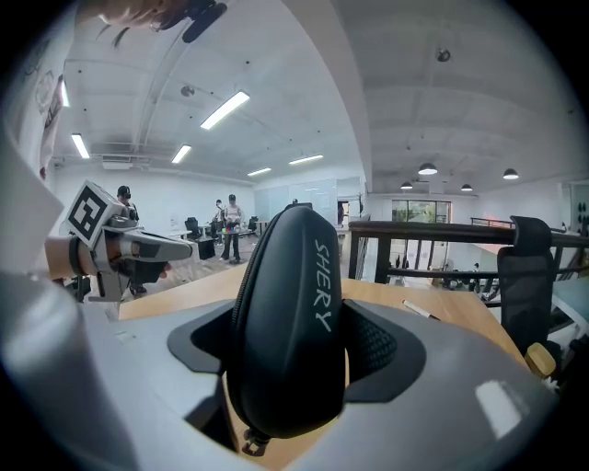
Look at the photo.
Query: Looking at this photo, is the surface at (x=221, y=269) or the surface at (x=408, y=171) farther from where the picture was taken? Answer in a sentence.
Result: Out of the surface at (x=221, y=269) and the surface at (x=408, y=171), the one further from the camera is the surface at (x=408, y=171).
Query: Range to the surface at (x=215, y=139) in cm? Answer in a sentence.
Result: The camera is separated from the surface at (x=215, y=139) by 339 centimeters.
Query: Estimate the distance between the camera and the surface at (x=245, y=178). Measure in cm. Tell me briefly.
Result: The camera depth at the surface at (x=245, y=178) is 565 centimeters.
